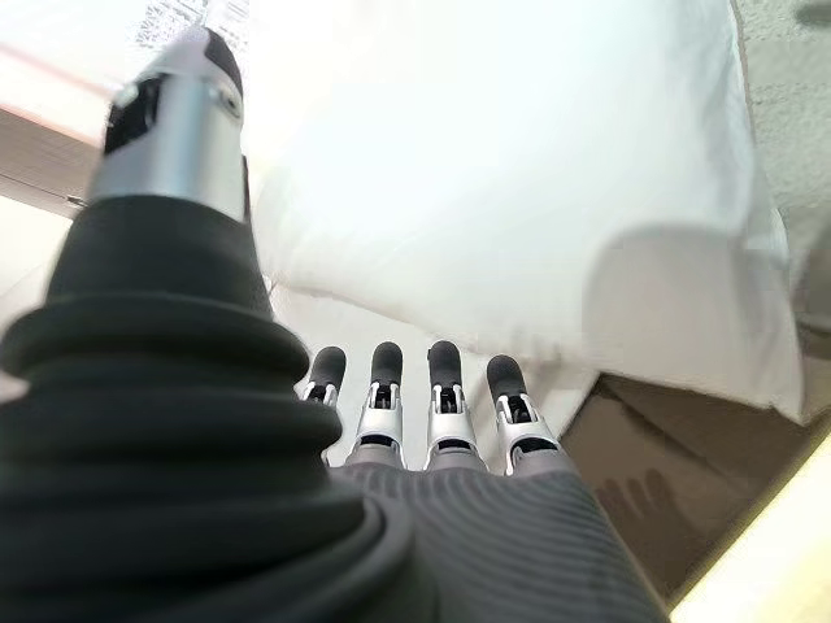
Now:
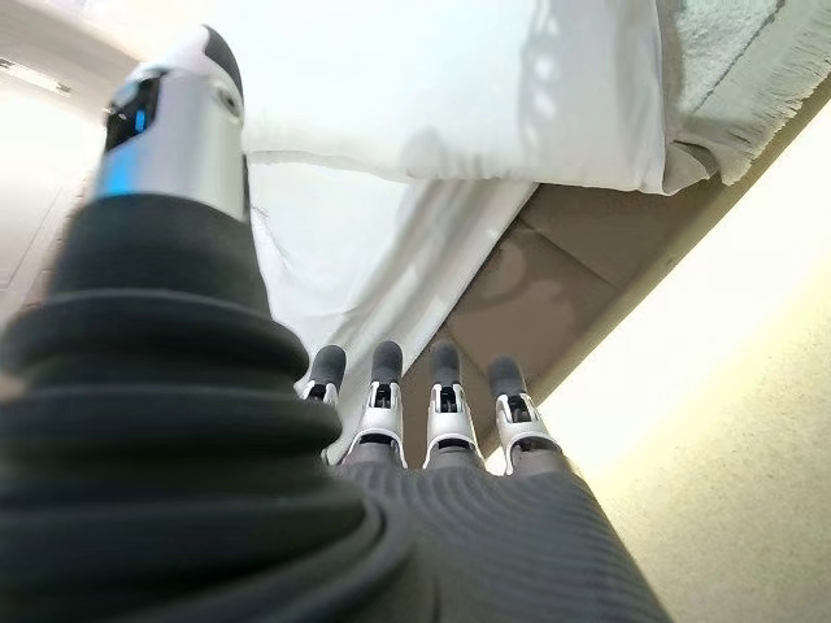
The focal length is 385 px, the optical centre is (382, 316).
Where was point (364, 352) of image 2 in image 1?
hidden
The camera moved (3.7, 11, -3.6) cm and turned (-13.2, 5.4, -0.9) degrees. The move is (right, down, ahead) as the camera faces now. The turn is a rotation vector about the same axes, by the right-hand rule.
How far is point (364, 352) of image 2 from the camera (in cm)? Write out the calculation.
Match in image 1: hidden, so can't triangulate
Depth by eye ≈ 64.3 cm
